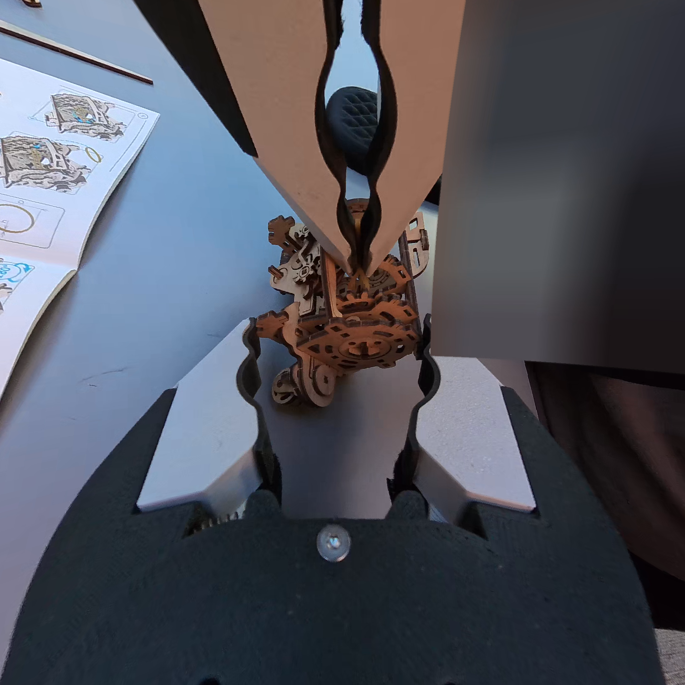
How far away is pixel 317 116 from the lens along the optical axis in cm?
7.6

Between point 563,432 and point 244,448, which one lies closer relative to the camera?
point 244,448

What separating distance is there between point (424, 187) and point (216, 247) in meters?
0.145

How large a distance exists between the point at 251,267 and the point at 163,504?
0.156 metres

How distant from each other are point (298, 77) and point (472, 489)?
0.101 meters

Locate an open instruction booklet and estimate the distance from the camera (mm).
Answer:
[55,178], 166 mm

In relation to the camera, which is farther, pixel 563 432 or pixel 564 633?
pixel 563 432

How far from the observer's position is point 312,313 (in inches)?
5.32

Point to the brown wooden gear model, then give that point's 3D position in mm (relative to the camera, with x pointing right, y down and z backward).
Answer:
(352, 333), at (4, -4, -118)

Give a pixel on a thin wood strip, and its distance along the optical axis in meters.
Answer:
(74, 55), 0.214 meters

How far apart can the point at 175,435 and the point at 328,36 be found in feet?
0.327

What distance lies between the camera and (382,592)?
0.146ft

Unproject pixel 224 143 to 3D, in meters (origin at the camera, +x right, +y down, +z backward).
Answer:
(-0.094, -0.159, -0.230)

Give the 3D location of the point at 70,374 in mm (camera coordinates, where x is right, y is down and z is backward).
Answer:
(-125, 15, -132)

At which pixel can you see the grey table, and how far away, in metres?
(167, 296), 0.163 metres

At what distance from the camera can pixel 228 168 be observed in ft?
0.722

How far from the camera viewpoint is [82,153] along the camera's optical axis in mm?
180

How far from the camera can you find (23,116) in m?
0.178

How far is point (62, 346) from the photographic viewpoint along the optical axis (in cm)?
13.6

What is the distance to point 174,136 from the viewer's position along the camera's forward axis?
0.706 feet

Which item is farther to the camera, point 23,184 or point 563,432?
point 563,432
